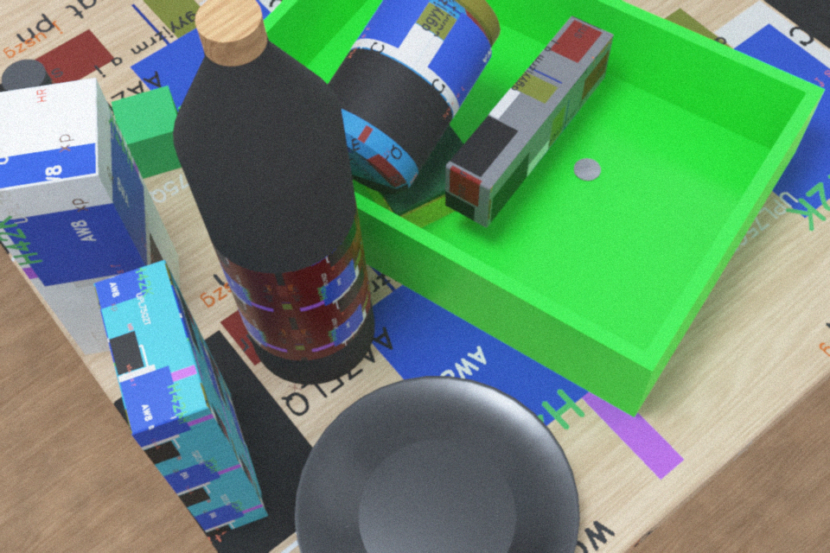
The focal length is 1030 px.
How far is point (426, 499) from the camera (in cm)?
66.5
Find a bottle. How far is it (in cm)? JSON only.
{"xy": [277, 197], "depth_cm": 51.5}
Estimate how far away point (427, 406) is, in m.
0.687
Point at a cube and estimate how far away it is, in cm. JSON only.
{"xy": [149, 130], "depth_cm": 77.2}
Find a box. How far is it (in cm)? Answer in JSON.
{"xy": [74, 201], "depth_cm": 57.6}
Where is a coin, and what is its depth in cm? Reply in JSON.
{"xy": [587, 169], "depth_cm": 78.7}
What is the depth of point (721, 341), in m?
0.717
